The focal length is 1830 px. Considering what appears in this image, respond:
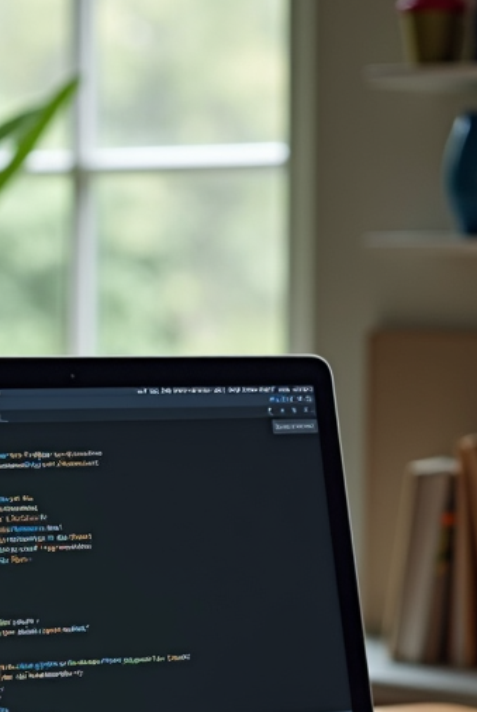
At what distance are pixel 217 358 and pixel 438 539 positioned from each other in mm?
1499

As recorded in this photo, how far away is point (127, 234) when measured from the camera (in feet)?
11.8

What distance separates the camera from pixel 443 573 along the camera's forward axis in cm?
278

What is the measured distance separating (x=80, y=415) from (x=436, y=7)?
176 cm

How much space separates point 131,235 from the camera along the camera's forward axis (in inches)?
142

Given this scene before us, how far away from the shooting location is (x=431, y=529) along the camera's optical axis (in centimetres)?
276

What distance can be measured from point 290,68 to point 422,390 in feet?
2.23

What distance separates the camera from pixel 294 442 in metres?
1.33

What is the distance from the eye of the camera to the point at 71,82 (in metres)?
3.39

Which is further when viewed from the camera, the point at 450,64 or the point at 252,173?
the point at 252,173

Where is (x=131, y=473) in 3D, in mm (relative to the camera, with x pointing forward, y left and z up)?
(1254, 73, -81)

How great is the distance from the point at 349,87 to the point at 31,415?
200cm

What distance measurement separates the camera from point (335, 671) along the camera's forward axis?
128 centimetres

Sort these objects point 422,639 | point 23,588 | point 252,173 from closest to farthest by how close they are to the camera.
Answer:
point 23,588 → point 422,639 → point 252,173

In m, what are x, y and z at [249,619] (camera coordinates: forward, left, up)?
(1.26, -0.01, -0.18)

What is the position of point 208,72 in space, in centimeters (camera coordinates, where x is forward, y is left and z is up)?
(351, 6, 54)

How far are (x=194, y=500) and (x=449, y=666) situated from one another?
1.57 meters

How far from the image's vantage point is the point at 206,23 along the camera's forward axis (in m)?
3.51

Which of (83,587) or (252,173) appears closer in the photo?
(83,587)

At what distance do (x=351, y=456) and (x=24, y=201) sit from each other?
3.18 feet

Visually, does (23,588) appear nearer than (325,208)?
Yes

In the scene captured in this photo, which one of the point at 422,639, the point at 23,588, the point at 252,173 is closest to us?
the point at 23,588

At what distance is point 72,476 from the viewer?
4.05ft
